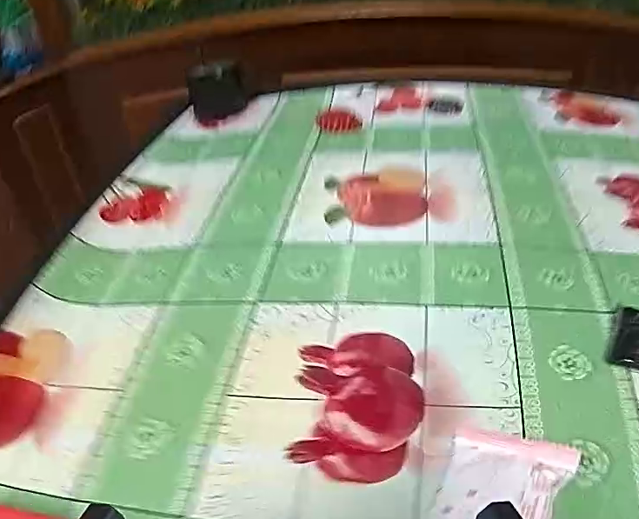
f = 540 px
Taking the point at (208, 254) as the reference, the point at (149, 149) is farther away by 15.7 centimetres.
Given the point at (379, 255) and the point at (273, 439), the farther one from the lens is the point at (379, 255).
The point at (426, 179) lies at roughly 39.9 centimetres from the camera.
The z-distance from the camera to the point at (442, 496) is 19.5 centimetres.
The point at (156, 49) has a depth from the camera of 119.1 centimetres.
